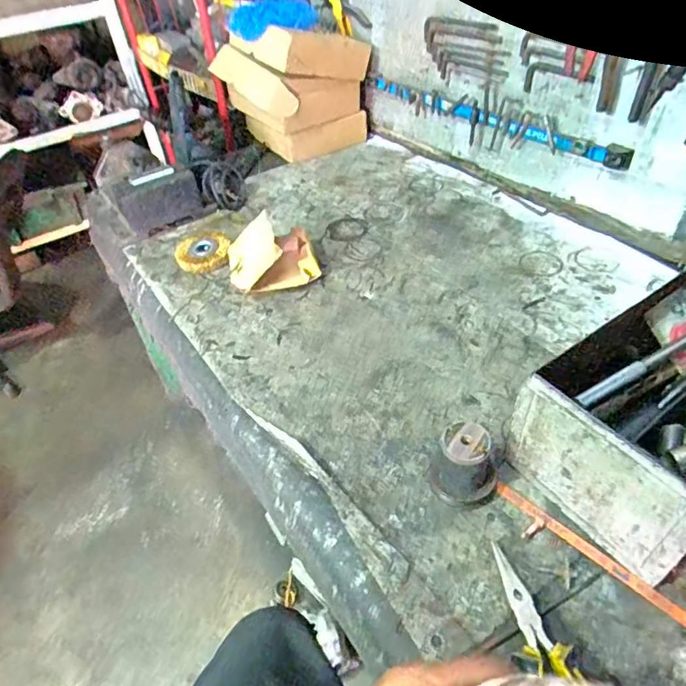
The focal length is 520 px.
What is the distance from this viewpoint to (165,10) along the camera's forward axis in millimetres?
1731

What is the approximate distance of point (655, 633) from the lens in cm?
47.2

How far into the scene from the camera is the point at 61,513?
1.274 m

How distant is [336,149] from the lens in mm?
1263

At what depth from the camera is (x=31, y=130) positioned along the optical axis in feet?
5.872

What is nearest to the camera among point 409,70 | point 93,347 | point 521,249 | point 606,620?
point 606,620

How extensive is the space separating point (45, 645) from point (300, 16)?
4.582 ft

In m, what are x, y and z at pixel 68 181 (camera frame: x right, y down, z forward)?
(-0.987, -0.580, 1.868)

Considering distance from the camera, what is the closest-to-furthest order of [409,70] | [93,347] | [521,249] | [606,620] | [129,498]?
[606,620]
[521,249]
[409,70]
[129,498]
[93,347]

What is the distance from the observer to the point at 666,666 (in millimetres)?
453

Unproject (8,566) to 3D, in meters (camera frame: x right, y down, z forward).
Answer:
(-0.765, 0.511, 1.188)

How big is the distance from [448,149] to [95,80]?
4.734 feet

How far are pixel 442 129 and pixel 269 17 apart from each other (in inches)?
17.29

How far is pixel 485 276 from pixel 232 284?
0.423 meters

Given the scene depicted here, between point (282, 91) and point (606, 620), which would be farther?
point (282, 91)

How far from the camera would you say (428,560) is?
0.534 meters

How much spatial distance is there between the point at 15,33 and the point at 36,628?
1.722m

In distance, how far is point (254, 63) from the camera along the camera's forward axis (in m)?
1.180

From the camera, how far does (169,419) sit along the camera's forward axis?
1451 millimetres

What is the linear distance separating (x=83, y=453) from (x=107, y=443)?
0.209 feet

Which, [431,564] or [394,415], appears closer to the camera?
[431,564]

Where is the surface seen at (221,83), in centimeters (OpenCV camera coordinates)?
(-30.5, -65.2, 130.5)

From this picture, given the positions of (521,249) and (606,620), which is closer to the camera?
(606,620)
